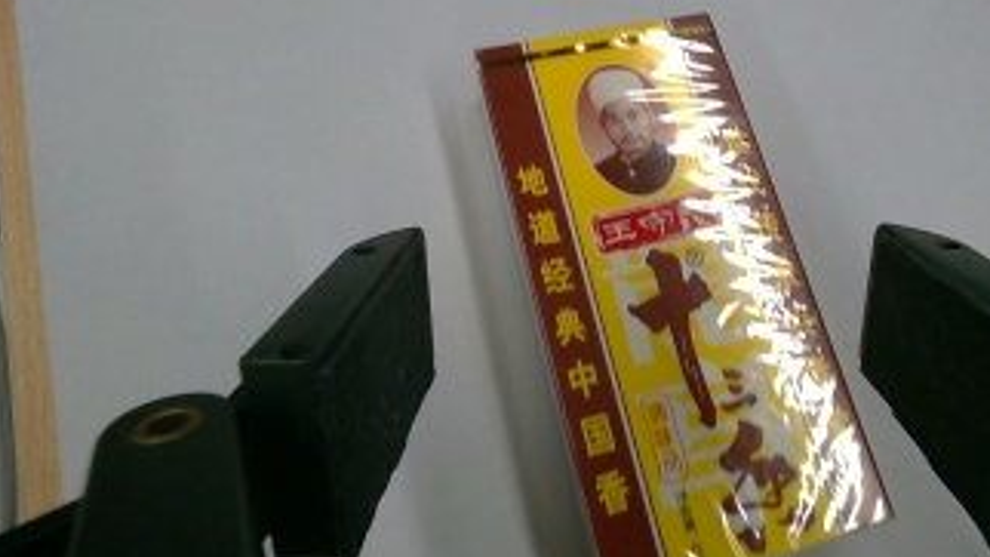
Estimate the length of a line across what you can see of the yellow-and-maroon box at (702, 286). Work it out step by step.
Real size ≈ 5.7 cm
Opposite edges: (541, 329), (800, 261)
Apparent size = sqrt((800 - 541)^2 + (329 - 261)^2) = 268 px
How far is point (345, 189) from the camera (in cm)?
16.3
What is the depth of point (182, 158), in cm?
16.0
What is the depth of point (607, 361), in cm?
13.3
